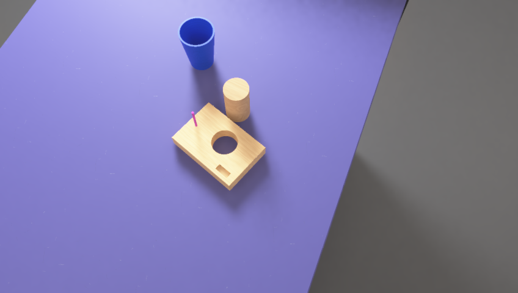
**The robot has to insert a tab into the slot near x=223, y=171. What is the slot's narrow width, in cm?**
1.1

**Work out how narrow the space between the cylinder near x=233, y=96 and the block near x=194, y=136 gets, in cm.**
0.8

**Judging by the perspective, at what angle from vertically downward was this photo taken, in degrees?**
24

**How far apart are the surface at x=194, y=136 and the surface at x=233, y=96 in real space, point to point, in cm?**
10.2

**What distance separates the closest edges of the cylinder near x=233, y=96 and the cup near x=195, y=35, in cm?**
8.0

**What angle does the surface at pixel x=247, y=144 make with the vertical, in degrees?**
90

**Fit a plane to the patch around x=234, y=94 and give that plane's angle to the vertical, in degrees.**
90

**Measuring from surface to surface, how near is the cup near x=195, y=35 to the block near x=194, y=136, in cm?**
8.4

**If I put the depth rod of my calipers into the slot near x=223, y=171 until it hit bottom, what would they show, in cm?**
0.6

